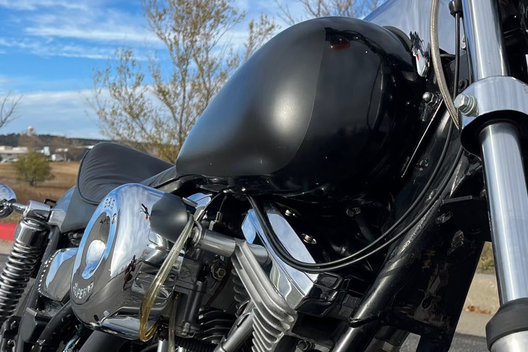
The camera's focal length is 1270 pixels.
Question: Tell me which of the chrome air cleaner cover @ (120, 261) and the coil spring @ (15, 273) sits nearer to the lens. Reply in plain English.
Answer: Between the chrome air cleaner cover @ (120, 261) and the coil spring @ (15, 273), the one that comes first in depth is the chrome air cleaner cover.

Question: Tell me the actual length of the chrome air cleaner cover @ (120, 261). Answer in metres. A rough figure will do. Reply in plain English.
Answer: The longest measurement of the chrome air cleaner cover @ (120, 261) is around 0.2 metres.

